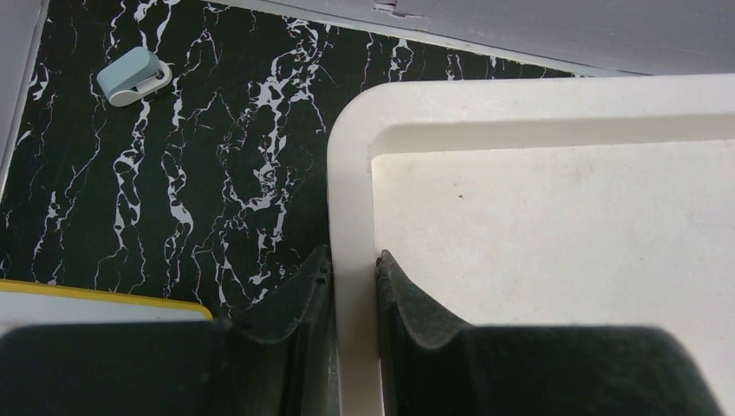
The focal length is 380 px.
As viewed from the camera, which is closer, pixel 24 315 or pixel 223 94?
pixel 24 315

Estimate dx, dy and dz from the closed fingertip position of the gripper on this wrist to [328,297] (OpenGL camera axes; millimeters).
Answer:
(-6, -3, 57)

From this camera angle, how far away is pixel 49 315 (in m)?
0.247

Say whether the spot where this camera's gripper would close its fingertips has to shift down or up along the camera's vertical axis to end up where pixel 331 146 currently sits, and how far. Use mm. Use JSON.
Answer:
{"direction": "up", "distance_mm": 40}

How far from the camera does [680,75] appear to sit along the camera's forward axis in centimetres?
12.7

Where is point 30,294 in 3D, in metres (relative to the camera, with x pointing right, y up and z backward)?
(-0.210, -0.052, -0.235)

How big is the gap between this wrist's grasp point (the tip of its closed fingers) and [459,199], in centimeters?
5.0

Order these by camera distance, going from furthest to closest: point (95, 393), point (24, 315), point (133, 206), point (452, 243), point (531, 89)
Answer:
point (133, 206) > point (24, 315) > point (452, 243) > point (531, 89) > point (95, 393)

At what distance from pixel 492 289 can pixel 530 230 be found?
1.18 inches

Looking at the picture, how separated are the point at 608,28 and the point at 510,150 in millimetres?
353

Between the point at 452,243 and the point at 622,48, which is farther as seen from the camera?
the point at 622,48

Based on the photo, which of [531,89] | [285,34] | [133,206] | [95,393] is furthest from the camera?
[285,34]

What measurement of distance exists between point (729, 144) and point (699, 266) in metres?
0.055

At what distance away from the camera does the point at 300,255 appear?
390 mm

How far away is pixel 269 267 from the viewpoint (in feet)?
1.269

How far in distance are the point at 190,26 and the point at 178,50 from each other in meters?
0.030

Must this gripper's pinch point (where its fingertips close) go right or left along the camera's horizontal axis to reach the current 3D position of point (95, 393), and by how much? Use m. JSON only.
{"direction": "left", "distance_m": 0.019}

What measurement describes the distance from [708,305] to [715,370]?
2.9 cm

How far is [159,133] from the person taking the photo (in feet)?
1.278

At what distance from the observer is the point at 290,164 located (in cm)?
39.7

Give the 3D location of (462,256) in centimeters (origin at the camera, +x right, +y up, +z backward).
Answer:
(4.3, -1.9, -15.7)

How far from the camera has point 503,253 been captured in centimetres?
15.8

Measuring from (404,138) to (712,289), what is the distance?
0.502ft

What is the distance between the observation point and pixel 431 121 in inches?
4.89

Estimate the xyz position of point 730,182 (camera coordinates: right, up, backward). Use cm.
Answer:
(16.2, 1.3, -16.2)

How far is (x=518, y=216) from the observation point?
0.520 ft

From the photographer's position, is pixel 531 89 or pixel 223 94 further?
pixel 223 94
